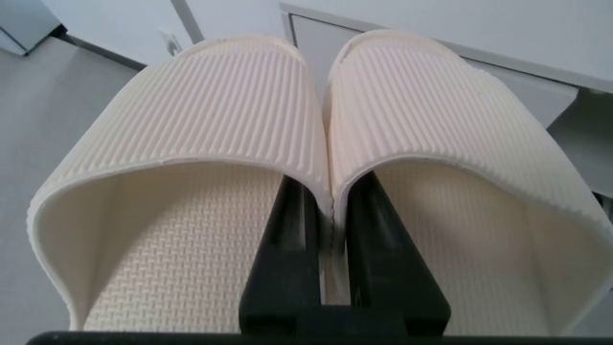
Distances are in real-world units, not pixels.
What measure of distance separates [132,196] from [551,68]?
32.2cm

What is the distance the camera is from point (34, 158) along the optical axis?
144.1 cm

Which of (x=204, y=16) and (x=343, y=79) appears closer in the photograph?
(x=343, y=79)

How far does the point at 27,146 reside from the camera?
147.3cm

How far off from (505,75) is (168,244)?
0.982 ft

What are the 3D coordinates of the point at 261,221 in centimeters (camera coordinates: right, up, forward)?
(-1.9, -2.3, 14.1)

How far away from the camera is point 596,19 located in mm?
263

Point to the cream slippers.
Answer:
[230,105]

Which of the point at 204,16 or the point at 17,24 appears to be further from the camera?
the point at 17,24

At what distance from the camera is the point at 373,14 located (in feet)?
1.034

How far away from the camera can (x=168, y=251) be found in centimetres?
13.4

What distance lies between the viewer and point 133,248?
13.7 cm

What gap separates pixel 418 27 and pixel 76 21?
5.743 feet

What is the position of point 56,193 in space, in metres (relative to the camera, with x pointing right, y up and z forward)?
(-0.081, -0.007, 0.103)

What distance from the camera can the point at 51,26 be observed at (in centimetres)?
171.1

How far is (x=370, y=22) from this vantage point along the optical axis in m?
0.311

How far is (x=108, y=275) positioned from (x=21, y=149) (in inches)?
72.23
